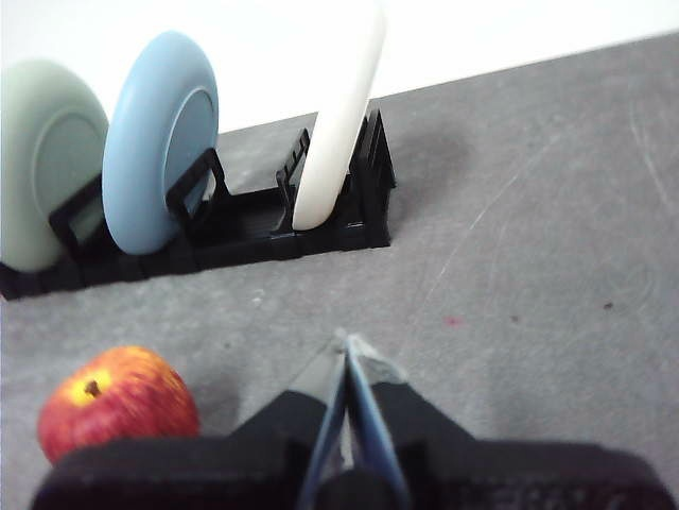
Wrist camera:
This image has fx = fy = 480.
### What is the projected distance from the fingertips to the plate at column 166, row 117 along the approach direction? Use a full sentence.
The approach-axis offset between the TCP and the plate at column 166, row 117 is 26.0 centimetres.

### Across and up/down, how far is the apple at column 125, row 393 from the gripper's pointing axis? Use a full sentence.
To line the gripper up with the apple at column 125, row 393 in its own frame, it should move 10.8 centimetres to the left and 7.6 centimetres down.

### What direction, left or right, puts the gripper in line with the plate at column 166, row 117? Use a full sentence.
With the gripper as reference, the plate at column 166, row 117 sits to the left.

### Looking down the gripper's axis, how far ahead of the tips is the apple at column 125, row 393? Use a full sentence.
Along the gripper's pointing direction, the apple at column 125, row 393 lies ahead of the fingertips by 7.9 centimetres.

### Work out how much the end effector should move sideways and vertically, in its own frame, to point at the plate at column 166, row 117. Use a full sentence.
Aligning the claw with the plate at column 166, row 117 in the gripper's frame takes 13.6 centimetres to the left and 3.7 centimetres up.

